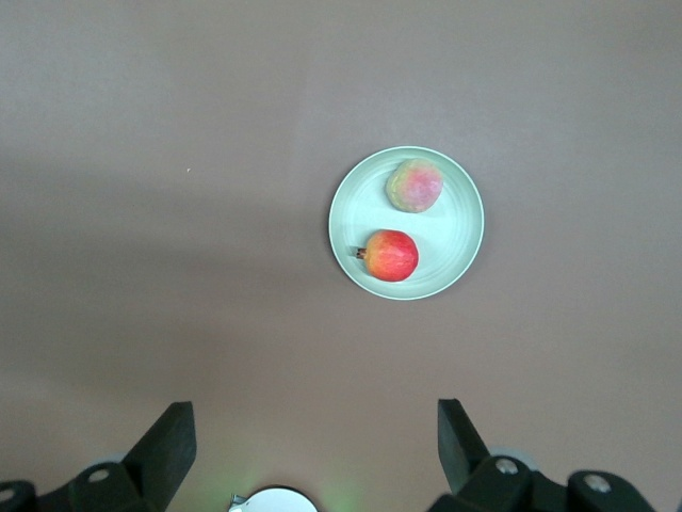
How far away does the green plate at (453, 229) sit from the point where this was shot? Measure in centimetres. Format: JSON Answer: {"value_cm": 62.1}
Please compute the straight-line distance between pixel (93, 138) and the green plate at (453, 229). Measure in centimetres. Format: JSON Answer: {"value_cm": 55.8}
Compare the depth of pixel (615, 466) and pixel (159, 86). Which is farther? Format: JSON Answer: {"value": "pixel (615, 466)"}
Depth reading at pixel (548, 225)? Measure in centimetres. Format: JSON Answer: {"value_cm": 61.6}
Check whether the distance from the camera to pixel (93, 138) is below 100 cm. Format: JSON Answer: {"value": true}
what depth is pixel (507, 193) at
Measure in centimetres. Format: JSON Answer: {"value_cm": 61.0}
